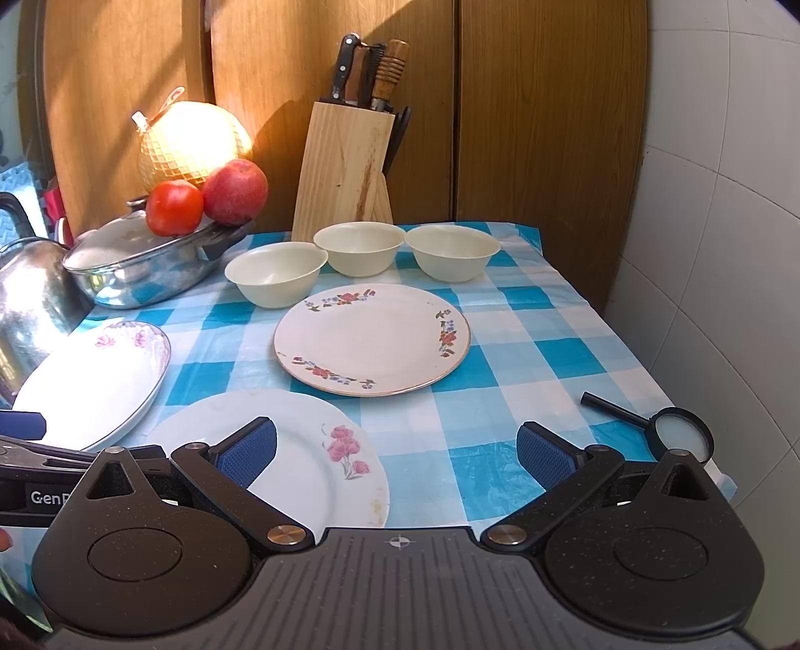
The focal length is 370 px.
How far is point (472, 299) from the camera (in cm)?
40.5
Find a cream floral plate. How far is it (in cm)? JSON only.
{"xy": [356, 339], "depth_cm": 34.0}
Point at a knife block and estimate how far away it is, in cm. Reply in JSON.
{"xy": [343, 183], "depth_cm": 47.6}
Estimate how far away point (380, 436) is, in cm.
25.1
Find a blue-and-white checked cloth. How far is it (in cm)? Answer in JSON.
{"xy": [445, 438], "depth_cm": 25.0}
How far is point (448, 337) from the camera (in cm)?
32.6
